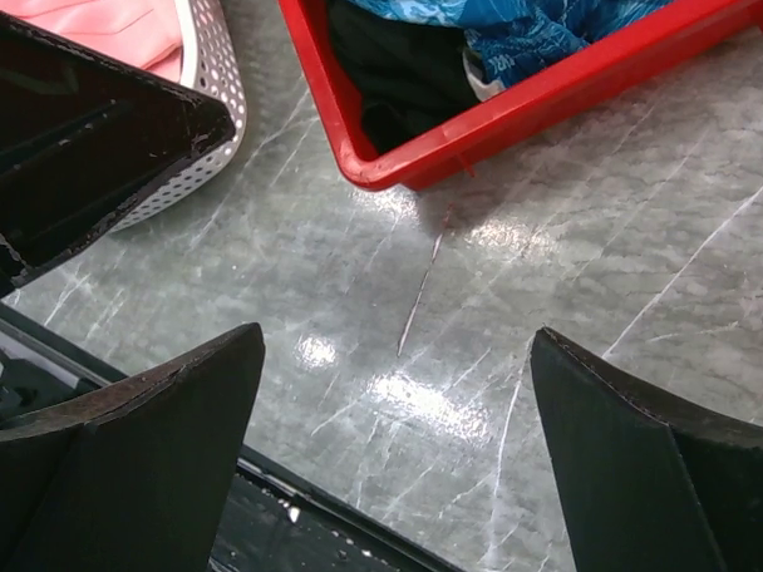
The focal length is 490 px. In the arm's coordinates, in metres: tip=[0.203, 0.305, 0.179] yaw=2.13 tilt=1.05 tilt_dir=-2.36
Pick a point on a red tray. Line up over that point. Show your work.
Red tray: pixel (725, 5)
Where the gripper would land: (505, 343)
Gap right in the picture ~ 0.114 m
Gap up in the picture ~ 0.147 m
Picture right, in the arm's axes = (cos(yaw), sin(yaw)) = (cos(2.13), sin(2.13)) = (-0.531, 0.848)
Picture up, in the arm's axes = (-sin(yaw), cos(yaw)) = (-0.848, -0.531)
Move = gap right * picture right + gap up * picture up = 0.114 * (-0.531, 0.848) + 0.147 * (-0.848, -0.531) = (-0.185, 0.019) m
Target = tip + move = (0.203, 0.305) + (-0.185, 0.019) = (0.018, 0.324) m
Distance to move = sqrt((-0.185)**2 + 0.019**2) = 0.186 m
Lined up already (within 0.02 m)? 0.186 >= 0.02, so no
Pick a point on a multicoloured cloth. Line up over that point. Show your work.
Multicoloured cloth: pixel (522, 24)
Where the gripper would land: (505, 343)
Gap right in the picture ~ 0.030 m
Gap up in the picture ~ 0.144 m
Picture right, in the arm's axes = (cos(yaw), sin(yaw)) = (cos(2.13), sin(2.13)) = (-0.531, 0.848)
Picture up, in the arm's axes = (-sin(yaw), cos(yaw)) = (-0.848, -0.531)
Move = gap right * picture right + gap up * picture up = 0.030 * (-0.531, 0.848) + 0.144 * (-0.848, -0.531) = (-0.138, -0.051) m
Target = tip + move = (0.203, 0.305) + (-0.138, -0.051) = (0.065, 0.254) m
Distance to move = sqrt((-0.138)**2 + (-0.051)**2) = 0.147 m
Lined up already (within 0.02 m)? 0.147 >= 0.02, so no
